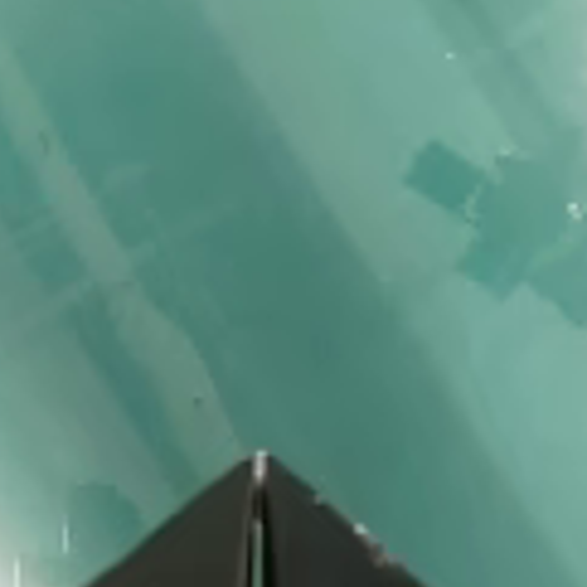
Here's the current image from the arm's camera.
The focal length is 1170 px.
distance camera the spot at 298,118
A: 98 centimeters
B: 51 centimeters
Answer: B
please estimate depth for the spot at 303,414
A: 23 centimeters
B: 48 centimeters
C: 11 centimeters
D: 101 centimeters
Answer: B
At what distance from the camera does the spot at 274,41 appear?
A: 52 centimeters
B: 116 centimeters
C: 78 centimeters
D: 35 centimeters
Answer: A
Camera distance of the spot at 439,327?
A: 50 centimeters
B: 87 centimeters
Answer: A
